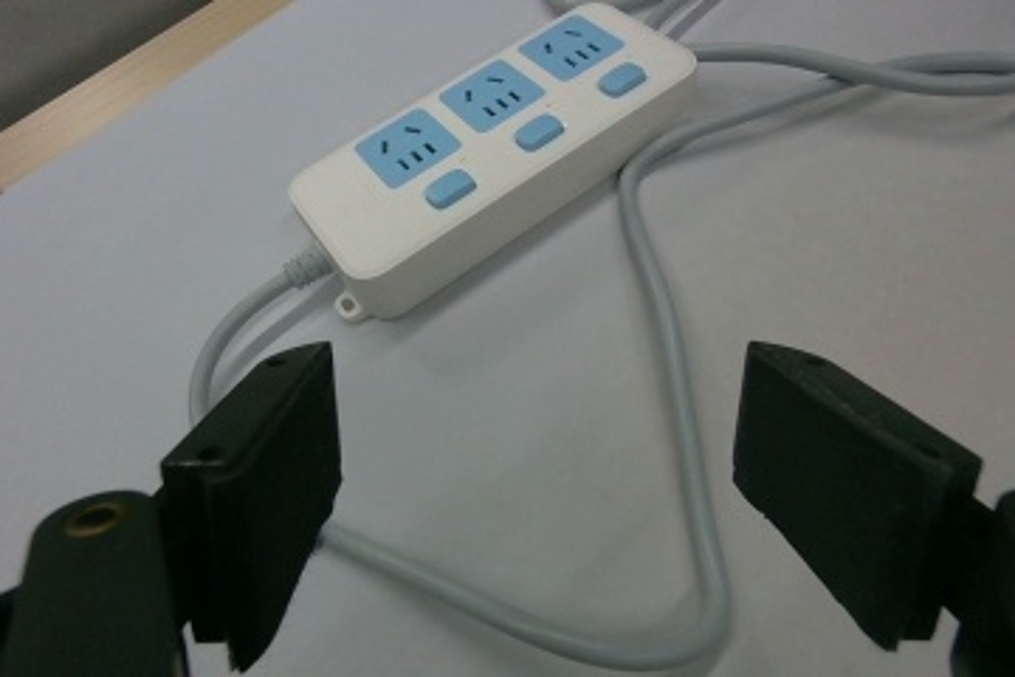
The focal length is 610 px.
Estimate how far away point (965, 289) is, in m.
0.21
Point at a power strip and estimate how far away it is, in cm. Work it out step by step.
Pixel: (429, 190)
Edge pixels: (330, 256), (676, 42)
Size in the image = √((676 - 330)² + (256 - 42)²) = 407 px
Actual size ≈ 16.8 cm
Depth = focal length · actual size / size in the image = 610 · 16.8 / 407 = 25.2 cm
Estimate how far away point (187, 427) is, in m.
0.23
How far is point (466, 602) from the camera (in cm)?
18.5
